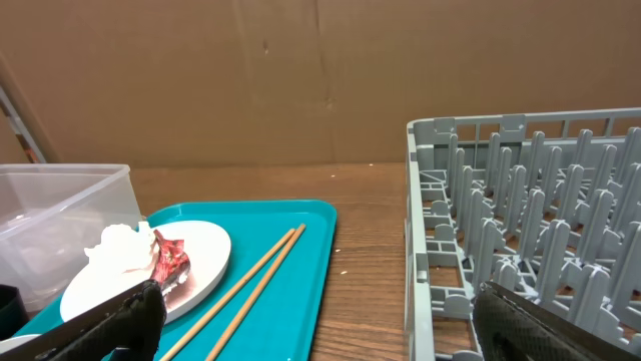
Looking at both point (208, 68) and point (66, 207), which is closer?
point (66, 207)

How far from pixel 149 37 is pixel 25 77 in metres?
0.39

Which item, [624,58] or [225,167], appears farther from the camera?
[225,167]

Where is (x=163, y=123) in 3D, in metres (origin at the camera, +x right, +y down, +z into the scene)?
(-0.333, -0.119, 0.700)

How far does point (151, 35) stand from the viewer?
2.018ft

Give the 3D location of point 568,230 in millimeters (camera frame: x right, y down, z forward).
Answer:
(191, 39, 245)

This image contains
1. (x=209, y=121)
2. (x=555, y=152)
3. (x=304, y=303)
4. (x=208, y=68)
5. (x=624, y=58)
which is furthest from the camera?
(x=209, y=121)

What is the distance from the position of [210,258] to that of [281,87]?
33.8cm

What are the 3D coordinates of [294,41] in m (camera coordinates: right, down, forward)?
(-0.039, -0.235, 0.556)

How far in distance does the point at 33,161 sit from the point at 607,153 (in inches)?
49.16

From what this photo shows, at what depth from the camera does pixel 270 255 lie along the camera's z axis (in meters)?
0.40

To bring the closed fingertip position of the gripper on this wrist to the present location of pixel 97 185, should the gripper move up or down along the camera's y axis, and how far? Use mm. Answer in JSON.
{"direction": "up", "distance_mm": 27}

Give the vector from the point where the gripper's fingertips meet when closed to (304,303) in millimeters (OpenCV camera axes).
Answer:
(-13, 90, 232)

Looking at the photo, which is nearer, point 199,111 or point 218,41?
point 218,41

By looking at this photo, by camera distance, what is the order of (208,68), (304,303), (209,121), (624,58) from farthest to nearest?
(209,121), (208,68), (624,58), (304,303)

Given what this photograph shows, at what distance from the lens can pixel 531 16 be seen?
18.44 inches

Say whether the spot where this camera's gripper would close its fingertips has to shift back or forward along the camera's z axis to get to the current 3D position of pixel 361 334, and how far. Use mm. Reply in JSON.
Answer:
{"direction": "forward", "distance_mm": 195}

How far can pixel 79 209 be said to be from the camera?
1.307 ft

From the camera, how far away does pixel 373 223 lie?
44.6 centimetres

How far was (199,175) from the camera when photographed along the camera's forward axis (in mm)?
679

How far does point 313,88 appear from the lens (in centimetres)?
58.7

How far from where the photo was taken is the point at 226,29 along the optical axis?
1.880 feet

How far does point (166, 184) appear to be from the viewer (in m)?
0.66

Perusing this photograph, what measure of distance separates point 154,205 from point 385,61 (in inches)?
18.67

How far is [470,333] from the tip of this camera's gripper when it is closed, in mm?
241

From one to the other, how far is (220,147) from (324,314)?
0.47 metres

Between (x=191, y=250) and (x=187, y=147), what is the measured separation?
0.35 m
